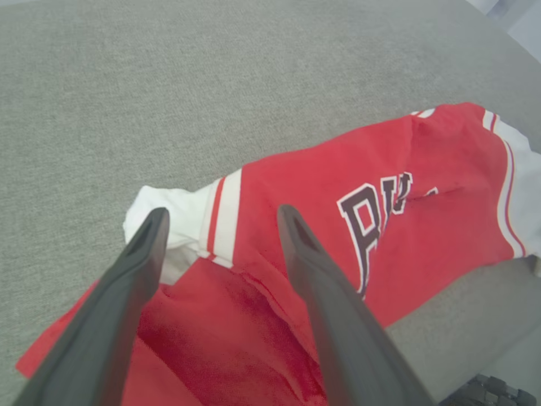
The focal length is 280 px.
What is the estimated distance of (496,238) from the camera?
0.806 feet

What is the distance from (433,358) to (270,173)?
0.593 ft

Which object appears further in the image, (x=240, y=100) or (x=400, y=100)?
(x=400, y=100)

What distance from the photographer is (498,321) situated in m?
0.24

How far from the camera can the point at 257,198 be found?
162 mm

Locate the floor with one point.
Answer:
(527, 350)

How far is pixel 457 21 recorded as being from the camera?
434 millimetres

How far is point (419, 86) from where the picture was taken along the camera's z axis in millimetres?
315

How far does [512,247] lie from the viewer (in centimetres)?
24.5

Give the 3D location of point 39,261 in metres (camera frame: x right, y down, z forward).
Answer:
(-0.145, 0.038, 0.156)

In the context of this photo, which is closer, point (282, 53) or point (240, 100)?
point (240, 100)

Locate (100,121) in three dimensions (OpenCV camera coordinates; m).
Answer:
(-0.136, -0.065, 0.204)

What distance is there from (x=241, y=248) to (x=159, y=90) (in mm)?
169

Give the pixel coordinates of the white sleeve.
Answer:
[177,205]

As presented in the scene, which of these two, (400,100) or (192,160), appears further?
(400,100)

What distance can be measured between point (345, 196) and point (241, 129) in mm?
106

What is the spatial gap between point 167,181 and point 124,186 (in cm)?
3.0

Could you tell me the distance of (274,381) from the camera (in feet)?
0.48

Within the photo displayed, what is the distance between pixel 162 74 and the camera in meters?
0.24
